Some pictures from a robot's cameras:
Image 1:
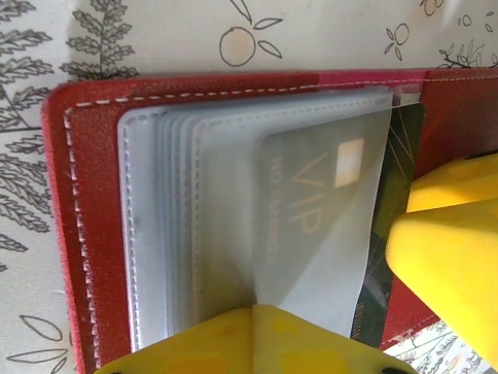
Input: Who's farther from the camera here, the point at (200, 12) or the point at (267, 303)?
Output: Depth comparison of the point at (200, 12) and the point at (267, 303): the farther is the point at (267, 303).
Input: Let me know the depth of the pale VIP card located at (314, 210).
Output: From where the picture was taken, the pale VIP card located at (314, 210) is about 9.3 centimeters away.
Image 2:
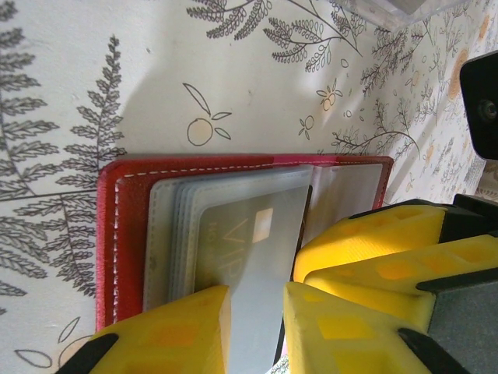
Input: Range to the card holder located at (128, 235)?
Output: In this image, the depth of the card holder located at (128, 235) is roughly 7.3 centimeters.
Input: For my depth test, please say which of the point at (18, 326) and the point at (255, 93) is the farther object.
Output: Between the point at (18, 326) and the point at (255, 93), the greater distance from the camera belongs to the point at (255, 93).
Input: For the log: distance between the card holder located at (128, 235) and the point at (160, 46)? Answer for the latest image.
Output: In the real scene, the card holder located at (128, 235) and the point at (160, 46) are separated by 4.5 centimeters, point to point.
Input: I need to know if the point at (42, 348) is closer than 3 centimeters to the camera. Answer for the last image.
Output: No.
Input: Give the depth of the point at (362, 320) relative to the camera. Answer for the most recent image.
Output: From where the picture was taken, the point at (362, 320) is about 6.9 centimeters away.
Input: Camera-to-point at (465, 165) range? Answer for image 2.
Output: In camera coordinates, the point at (465, 165) has a depth of 38.8 centimeters.
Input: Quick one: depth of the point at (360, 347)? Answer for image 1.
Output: Measured from the camera, the point at (360, 347) is 7.1 centimeters away.
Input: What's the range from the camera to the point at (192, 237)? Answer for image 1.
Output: The image puts the point at (192, 237) at a depth of 7.5 centimeters.
